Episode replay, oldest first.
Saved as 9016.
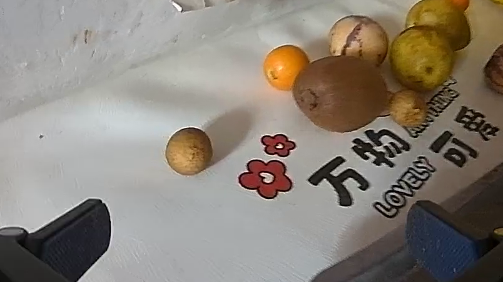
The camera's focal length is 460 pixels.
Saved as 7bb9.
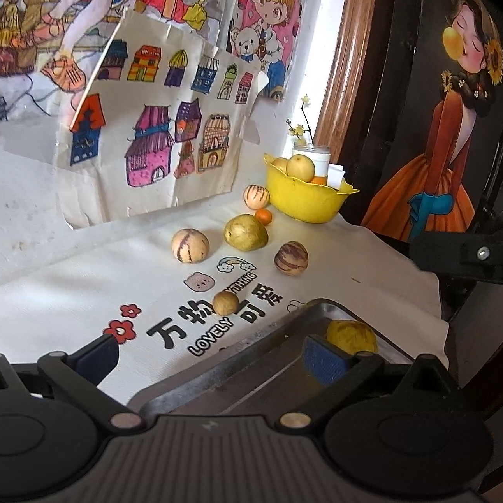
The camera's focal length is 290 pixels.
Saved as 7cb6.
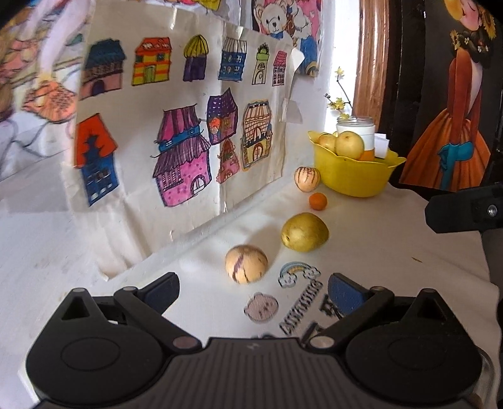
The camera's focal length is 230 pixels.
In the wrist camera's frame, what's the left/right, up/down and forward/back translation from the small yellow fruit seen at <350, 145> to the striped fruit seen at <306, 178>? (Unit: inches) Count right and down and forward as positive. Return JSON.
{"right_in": -2.5, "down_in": 1.9, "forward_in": 3.3}

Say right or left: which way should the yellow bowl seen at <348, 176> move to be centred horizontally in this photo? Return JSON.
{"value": "left"}

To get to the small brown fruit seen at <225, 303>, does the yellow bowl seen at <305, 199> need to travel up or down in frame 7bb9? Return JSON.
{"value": "down"}

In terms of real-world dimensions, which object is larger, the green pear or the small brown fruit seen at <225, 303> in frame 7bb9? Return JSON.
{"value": "green pear"}

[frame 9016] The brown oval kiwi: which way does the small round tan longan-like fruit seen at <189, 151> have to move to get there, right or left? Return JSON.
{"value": "right"}

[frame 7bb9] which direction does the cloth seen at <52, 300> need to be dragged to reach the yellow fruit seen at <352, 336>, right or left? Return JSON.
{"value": "right"}

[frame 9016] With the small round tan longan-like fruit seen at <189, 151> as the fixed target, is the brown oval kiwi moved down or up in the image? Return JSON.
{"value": "down"}

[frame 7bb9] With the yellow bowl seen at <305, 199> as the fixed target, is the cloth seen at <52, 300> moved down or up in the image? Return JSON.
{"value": "up"}

